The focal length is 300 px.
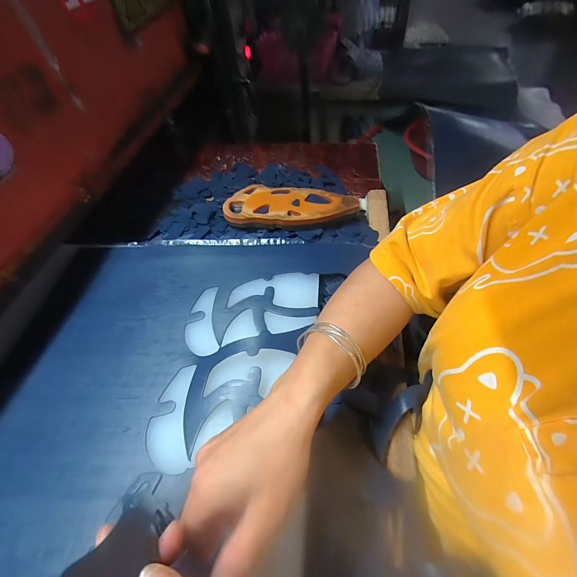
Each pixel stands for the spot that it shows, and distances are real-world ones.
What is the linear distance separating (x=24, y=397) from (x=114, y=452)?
0.14 m

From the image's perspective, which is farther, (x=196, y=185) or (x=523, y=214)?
(x=196, y=185)

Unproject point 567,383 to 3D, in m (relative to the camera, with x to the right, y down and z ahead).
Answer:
(0.145, 0.050, 0.155)

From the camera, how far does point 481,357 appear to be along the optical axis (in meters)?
0.20

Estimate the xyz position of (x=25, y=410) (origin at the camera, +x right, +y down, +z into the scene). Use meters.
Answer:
(-0.290, 0.134, 0.328)

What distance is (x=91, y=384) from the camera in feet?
1.12

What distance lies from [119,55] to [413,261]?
2.032 feet

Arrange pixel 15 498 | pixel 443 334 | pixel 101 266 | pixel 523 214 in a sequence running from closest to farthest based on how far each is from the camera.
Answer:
1. pixel 523 214
2. pixel 443 334
3. pixel 15 498
4. pixel 101 266

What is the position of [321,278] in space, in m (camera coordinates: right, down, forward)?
(0.047, -0.014, 0.427)

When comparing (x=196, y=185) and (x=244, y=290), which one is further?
(x=196, y=185)

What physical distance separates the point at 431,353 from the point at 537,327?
9.3 cm

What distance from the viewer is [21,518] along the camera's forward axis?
269 mm

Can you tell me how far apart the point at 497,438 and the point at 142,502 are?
0.949 ft

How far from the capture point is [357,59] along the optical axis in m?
1.50

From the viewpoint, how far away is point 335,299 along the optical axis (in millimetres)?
280

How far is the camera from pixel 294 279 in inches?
16.61

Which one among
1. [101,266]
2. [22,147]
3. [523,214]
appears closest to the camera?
[523,214]

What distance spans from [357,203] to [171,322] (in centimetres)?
36.4

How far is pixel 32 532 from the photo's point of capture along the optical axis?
0.861 feet

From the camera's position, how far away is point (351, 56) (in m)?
1.51

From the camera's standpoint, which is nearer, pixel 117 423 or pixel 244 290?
pixel 117 423

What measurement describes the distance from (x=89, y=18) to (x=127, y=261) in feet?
1.20

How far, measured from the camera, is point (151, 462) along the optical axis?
0.948 ft
